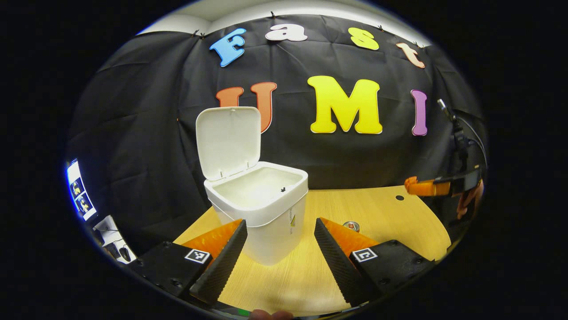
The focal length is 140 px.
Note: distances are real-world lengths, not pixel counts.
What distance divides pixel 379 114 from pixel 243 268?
847 millimetres

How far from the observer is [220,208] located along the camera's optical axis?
0.257 meters

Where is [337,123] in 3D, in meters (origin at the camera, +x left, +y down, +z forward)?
(-0.240, -0.202, 0.562)

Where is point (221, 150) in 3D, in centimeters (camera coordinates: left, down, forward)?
(14.9, -3.8, 32.3)

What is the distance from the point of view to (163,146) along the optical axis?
1.830ft

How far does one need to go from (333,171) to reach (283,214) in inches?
18.29

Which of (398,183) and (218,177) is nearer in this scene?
(218,177)

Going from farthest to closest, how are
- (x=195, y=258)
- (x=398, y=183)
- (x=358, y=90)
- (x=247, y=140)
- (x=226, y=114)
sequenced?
(x=398, y=183), (x=358, y=90), (x=247, y=140), (x=226, y=114), (x=195, y=258)

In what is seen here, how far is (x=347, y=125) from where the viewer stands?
0.556 meters

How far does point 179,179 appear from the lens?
66.7 cm

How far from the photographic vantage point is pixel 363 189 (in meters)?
0.683

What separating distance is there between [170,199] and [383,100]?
127.1 cm

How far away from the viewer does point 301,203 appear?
1.053 ft

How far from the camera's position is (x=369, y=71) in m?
0.431

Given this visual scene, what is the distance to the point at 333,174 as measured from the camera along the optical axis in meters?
0.663

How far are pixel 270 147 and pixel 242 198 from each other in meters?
0.343

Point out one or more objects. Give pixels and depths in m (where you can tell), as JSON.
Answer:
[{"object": "pop can", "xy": [351, 226]}, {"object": "wooden table", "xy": [381, 213], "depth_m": 0.474}, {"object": "lit screen", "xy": [76, 189]}, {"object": "white bin", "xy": [259, 218], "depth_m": 0.215}]

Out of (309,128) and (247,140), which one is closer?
(247,140)
